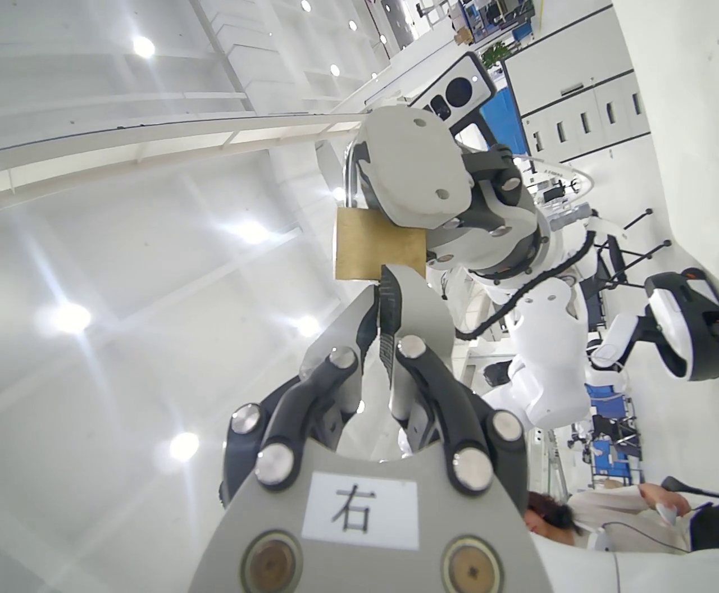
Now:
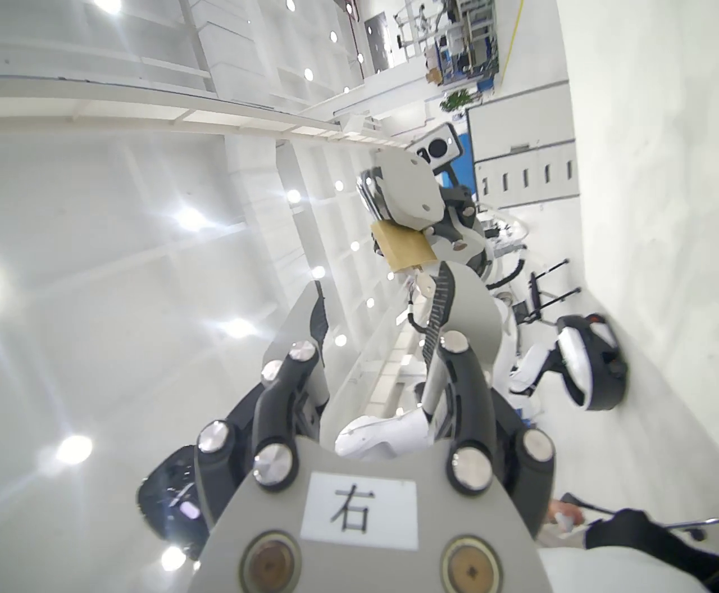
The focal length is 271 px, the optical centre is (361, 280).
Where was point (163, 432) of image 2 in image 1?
hidden
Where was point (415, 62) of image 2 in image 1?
[440, 27]
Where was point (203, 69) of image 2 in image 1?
[239, 91]
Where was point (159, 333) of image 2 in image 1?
[239, 339]
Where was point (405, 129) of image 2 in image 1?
hidden
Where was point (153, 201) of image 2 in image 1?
[216, 223]
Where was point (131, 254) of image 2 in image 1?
[205, 272]
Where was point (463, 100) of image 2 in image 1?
[499, 54]
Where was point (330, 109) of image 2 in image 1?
[361, 99]
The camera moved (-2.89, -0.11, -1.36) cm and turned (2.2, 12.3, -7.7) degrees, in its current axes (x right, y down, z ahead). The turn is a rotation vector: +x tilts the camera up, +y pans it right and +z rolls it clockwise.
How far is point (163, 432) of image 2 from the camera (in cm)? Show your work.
Match in image 1: hidden, so can't triangulate
Depth ≈ 257.3 cm
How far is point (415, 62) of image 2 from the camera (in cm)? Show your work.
Match in image 1: (440, 27)
Lens distortion: too large to triangulate
Depth ≈ 453.0 cm
